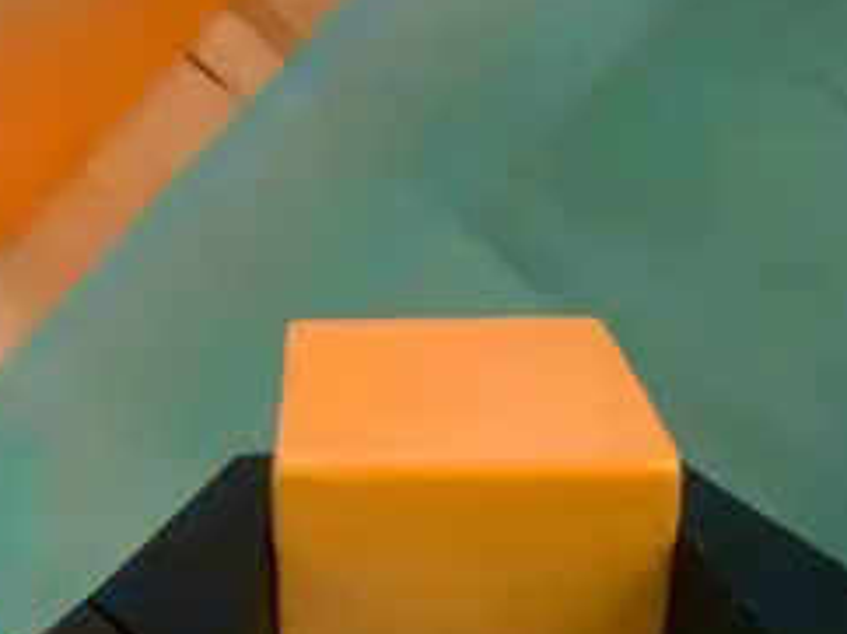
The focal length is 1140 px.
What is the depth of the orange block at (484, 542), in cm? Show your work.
Actual size ≈ 3.0 cm
Endpoints: (278, 542), (673, 542)
Size in the image = 673 − 278 = 395 px
Distance from the camera = focal length × actual size / size in the image = 1140 × 3.0 / 395 = 8.7 cm
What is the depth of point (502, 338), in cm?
10.8
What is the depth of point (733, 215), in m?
0.200
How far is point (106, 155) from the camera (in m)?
0.245
